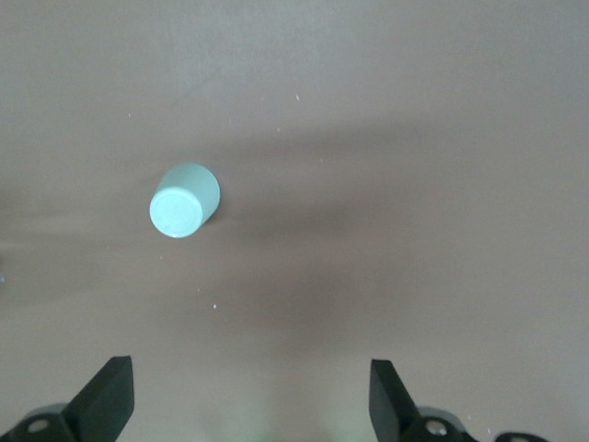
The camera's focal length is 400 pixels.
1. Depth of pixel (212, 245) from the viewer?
Close to 20.7 inches.
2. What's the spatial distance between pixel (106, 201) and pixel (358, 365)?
Looks like 16.6 inches.
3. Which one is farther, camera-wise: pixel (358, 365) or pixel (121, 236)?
Pixel (358, 365), I'd say.
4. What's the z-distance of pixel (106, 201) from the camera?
The depth is 19.6 inches.
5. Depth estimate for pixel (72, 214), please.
It's roughly 19.7 inches from the lens.
